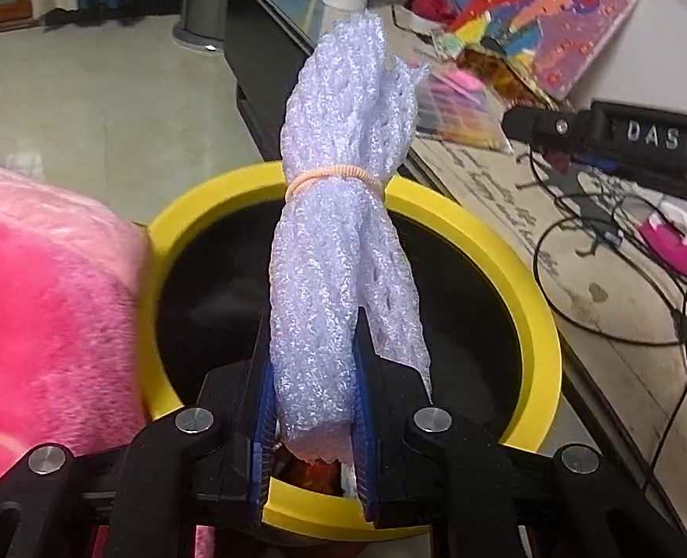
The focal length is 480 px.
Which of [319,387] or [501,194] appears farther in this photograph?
[501,194]

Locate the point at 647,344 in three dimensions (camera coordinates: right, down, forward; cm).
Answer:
(31.7, 7.7, 42.7)

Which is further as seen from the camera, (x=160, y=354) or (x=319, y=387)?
(x=160, y=354)

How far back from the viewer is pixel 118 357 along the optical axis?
18.8 cm

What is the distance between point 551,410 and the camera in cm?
26.3

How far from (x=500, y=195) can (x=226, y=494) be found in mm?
542

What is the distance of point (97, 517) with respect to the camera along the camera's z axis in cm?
6.5

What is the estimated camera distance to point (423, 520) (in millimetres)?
70

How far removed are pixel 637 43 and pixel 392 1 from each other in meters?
0.62

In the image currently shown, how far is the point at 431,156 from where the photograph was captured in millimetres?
576

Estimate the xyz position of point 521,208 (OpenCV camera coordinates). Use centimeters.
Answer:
(21.3, -7.9, 54.0)

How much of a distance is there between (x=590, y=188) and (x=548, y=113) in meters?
0.49

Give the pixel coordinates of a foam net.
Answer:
[339,259]

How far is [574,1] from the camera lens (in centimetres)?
65.6

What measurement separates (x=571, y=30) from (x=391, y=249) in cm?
76.3

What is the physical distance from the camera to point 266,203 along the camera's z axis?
35.4 cm

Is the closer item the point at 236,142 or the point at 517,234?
the point at 517,234

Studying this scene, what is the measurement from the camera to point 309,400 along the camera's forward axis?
4.10 inches
